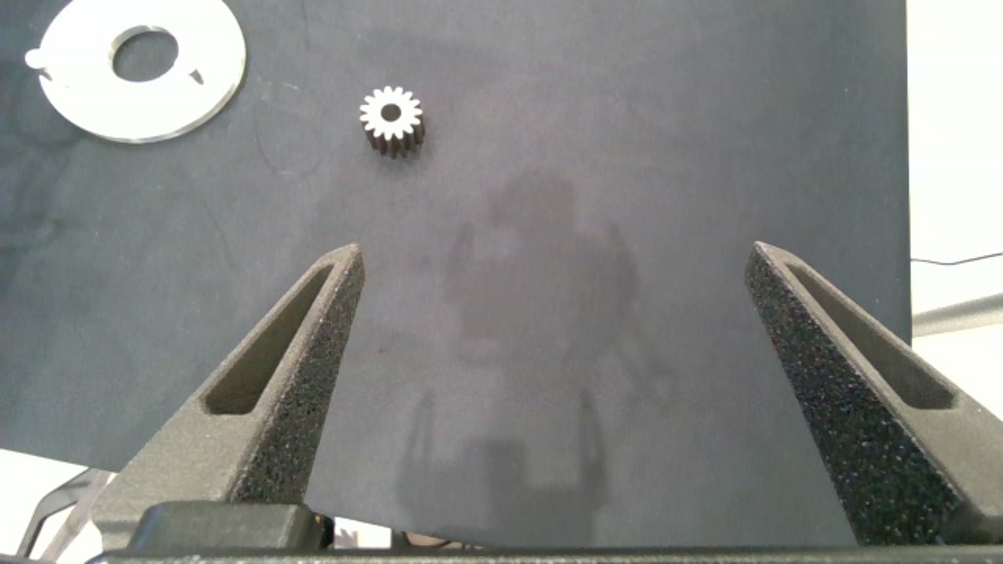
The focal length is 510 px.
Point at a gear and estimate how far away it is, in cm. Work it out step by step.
Position in the image: (392, 110)
Edge pixels: (383, 90), (404, 154)
Size in the image = √((404 − 383)² + (154 − 90)²) = 67 px
True size ≈ 4.6 cm
Depth = focal length × true size ÷ size in the image = 510 × 4.6 ÷ 67 = 35.0 cm
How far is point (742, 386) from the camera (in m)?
0.344
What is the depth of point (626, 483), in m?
0.323
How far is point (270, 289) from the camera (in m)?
0.340
